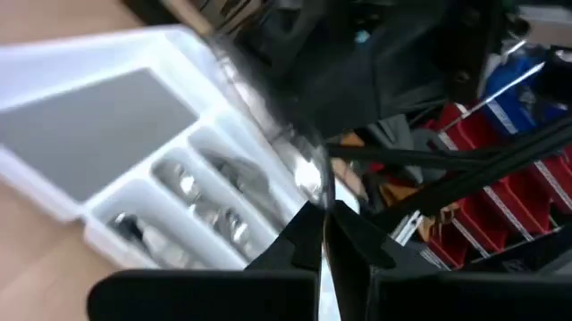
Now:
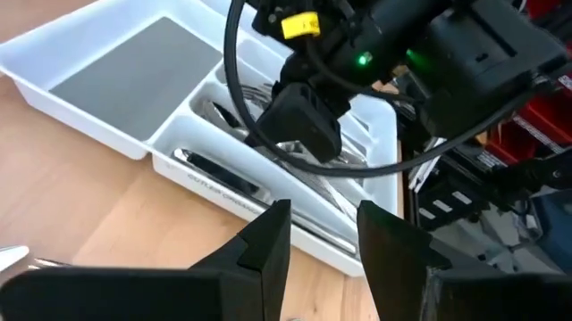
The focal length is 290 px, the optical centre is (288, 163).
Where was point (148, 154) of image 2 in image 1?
[80, 221]
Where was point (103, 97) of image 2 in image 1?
[45, 140]
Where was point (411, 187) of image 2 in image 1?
hidden
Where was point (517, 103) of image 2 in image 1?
moved
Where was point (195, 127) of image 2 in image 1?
[149, 195]
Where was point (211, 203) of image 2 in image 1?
hidden
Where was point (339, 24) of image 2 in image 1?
moved
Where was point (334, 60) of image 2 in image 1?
moved
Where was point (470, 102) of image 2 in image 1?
moved
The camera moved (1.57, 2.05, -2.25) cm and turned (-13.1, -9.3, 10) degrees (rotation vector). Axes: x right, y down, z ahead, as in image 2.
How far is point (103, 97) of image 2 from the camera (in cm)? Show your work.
Same point in image 1: (45, 140)
Lens distortion: small
Without the rotation = (45, 140) rotated by (13.1, 9.3, -10) degrees = (105, 114)
Shift in y = 114 - 97 = 17 px
Pixels from centre = 114 - 163 = -49 px
Depth = (focal length × move down - pixels from centre × move ahead) / shift = (290 × 2.05 - (-49) × (-2.25)) / 17 = (594.5 - 110.25) / 17 = 484.25 / 17 = 28.5 cm
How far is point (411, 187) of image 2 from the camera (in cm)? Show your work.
Same point in image 1: hidden, so can't triangulate
Estimated depth ≈ 46.6 cm
